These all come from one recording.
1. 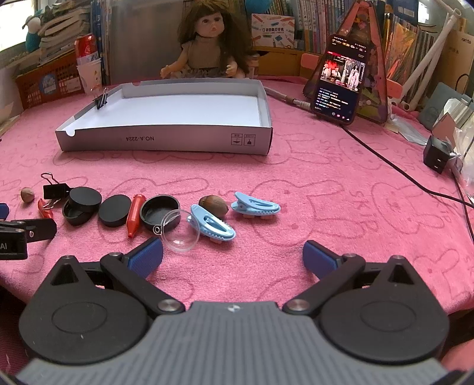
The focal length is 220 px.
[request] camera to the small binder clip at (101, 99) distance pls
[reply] 33.6 centimetres
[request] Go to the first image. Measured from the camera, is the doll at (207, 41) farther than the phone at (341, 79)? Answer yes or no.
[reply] yes
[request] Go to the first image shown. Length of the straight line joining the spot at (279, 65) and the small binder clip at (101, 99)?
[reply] 45.5 centimetres
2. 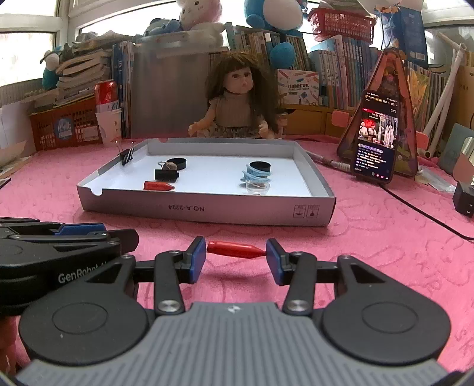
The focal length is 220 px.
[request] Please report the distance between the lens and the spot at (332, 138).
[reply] 54.4 centimetres
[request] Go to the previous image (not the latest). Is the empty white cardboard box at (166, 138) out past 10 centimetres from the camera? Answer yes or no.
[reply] yes
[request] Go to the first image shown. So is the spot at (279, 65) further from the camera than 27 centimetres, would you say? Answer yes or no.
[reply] yes
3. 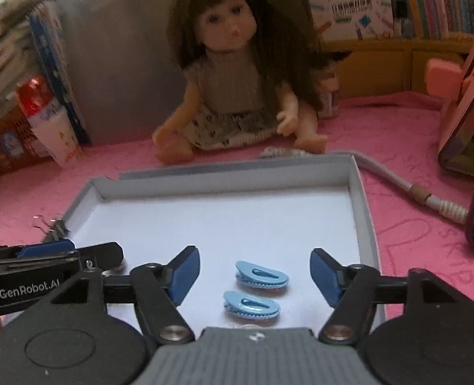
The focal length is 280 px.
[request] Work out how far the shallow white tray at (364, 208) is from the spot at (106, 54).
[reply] 45.0 centimetres
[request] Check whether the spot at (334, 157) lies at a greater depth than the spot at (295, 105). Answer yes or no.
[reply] no
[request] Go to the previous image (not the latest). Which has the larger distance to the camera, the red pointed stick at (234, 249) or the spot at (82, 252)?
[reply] the red pointed stick at (234, 249)
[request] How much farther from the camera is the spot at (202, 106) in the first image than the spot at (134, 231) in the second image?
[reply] 19.4 centimetres
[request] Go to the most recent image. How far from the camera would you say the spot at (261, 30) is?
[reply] 27.8 centimetres
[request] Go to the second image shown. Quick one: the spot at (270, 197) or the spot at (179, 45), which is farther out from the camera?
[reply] the spot at (179, 45)
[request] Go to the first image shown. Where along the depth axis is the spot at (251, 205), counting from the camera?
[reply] 17.5 centimetres
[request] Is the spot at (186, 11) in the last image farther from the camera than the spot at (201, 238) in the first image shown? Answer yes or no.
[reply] yes
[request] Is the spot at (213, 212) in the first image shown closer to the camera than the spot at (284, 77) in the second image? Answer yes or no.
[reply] yes
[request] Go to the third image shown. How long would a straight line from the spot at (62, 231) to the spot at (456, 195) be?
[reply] 40.3 centimetres
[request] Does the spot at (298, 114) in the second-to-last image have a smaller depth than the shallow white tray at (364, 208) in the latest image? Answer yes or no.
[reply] no
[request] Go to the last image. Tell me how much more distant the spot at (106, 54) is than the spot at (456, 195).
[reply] 19.1 centimetres
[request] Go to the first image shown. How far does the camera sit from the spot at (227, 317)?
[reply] 5.2 centimetres
